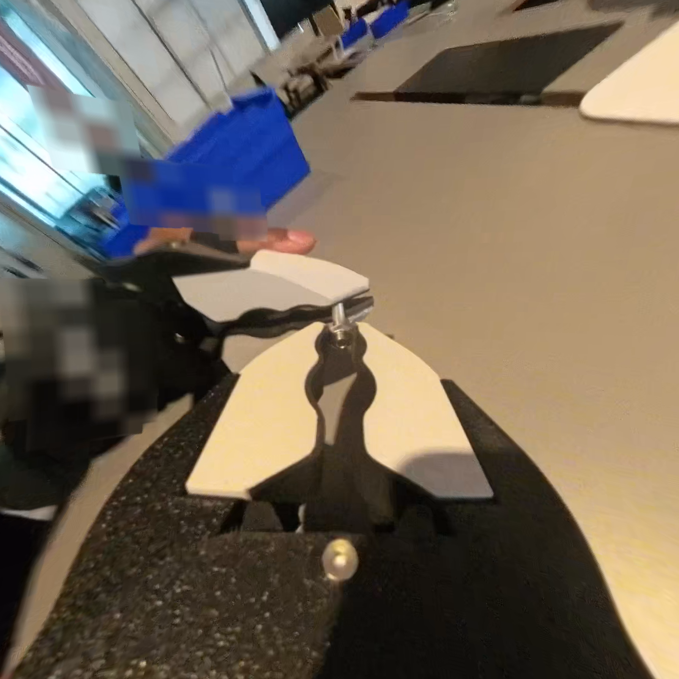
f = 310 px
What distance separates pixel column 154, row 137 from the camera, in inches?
184.9 in.
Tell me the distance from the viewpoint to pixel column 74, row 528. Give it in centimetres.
25.5 cm.
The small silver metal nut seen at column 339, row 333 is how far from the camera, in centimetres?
13.2 cm.
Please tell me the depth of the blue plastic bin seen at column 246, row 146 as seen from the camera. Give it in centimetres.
37.9 cm.
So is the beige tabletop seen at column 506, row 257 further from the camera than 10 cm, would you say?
Yes.
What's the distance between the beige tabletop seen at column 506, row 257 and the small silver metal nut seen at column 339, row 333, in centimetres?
13.3 cm.
